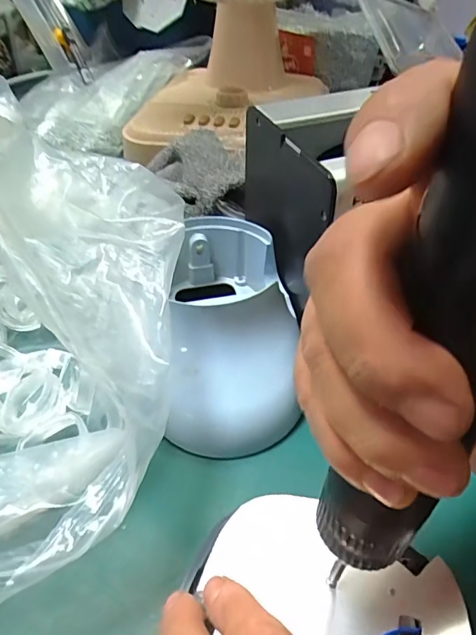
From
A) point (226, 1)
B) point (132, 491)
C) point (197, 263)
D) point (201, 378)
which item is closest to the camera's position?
point (132, 491)

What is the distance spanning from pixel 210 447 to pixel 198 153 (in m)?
0.290

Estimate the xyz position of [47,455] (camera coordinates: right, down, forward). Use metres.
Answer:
(-0.099, 0.072, 0.249)

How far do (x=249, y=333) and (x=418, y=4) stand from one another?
801mm

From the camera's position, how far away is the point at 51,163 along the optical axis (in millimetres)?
319

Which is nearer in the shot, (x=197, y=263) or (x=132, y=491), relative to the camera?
(x=132, y=491)

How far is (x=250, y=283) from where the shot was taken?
0.380 meters

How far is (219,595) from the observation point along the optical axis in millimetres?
194

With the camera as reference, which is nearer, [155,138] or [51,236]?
[51,236]

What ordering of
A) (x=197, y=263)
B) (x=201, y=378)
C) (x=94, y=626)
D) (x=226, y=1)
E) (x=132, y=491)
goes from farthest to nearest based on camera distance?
(x=226, y=1)
(x=197, y=263)
(x=201, y=378)
(x=94, y=626)
(x=132, y=491)

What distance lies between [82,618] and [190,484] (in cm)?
8.6

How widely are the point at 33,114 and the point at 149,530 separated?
0.628 meters

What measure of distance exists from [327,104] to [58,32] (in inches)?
24.73

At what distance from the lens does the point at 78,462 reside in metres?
0.245

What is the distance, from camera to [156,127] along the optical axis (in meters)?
0.577

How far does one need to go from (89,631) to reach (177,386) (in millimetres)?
130

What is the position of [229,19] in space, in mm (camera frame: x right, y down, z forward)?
(-11, -359, 579)

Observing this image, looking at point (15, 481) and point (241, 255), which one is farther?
point (241, 255)

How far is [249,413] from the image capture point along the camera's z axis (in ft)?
0.968

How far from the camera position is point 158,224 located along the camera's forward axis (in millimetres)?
298

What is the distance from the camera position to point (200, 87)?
65.6cm

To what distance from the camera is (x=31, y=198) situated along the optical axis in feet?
1.024

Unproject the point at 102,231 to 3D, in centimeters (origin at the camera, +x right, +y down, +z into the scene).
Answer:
(-8.5, -5.4, 30.3)
